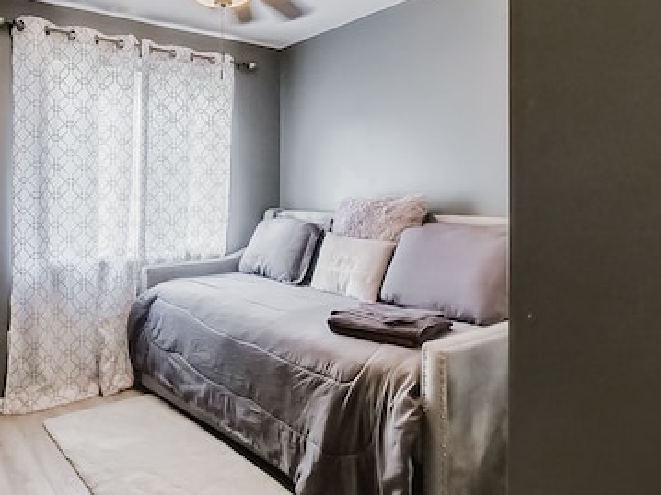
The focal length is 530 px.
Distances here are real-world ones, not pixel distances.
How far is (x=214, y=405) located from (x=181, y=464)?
0.30m

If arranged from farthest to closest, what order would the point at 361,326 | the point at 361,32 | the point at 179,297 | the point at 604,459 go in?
the point at 361,32 > the point at 179,297 > the point at 361,326 > the point at 604,459

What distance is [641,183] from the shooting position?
63 centimetres

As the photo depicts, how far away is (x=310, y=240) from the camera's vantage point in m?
3.37

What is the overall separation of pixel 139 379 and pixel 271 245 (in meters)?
1.21

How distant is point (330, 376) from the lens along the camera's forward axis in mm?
1979

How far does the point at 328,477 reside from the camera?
1948mm

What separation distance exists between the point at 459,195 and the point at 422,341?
4.04ft

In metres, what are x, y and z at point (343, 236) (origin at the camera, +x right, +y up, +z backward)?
(0.06, 0.07, -3.20)

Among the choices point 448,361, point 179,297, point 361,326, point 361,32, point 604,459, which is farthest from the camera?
point 361,32

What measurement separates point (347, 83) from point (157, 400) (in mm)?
2377

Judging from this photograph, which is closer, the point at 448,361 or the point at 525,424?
the point at 525,424

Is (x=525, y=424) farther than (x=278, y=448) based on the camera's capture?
No

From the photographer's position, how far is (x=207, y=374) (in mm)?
2569

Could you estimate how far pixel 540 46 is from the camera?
2.31ft

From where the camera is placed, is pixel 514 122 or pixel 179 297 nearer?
pixel 514 122

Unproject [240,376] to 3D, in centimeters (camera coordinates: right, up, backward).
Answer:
(-42, -58, -236)

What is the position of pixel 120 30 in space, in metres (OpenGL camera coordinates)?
(-1.35, 1.39, -3.16)

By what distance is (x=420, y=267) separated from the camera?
262 cm

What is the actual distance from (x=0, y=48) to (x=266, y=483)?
2.66m

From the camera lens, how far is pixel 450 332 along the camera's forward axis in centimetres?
214

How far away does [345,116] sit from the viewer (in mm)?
3604

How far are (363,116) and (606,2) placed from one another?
9.51 ft
